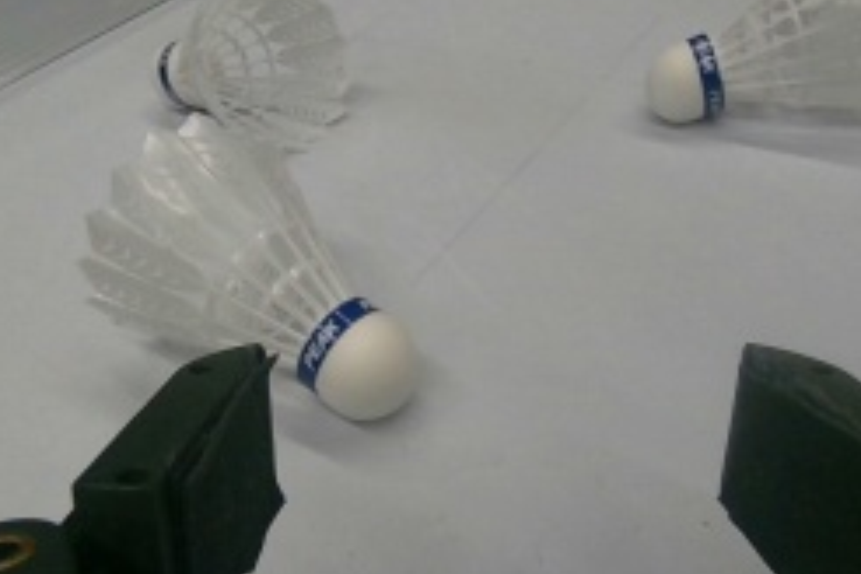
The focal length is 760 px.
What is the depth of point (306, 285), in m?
0.18
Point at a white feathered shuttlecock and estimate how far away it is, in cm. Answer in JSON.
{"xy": [211, 271], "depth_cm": 17.5}
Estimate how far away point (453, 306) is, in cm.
21.2
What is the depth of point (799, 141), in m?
0.25
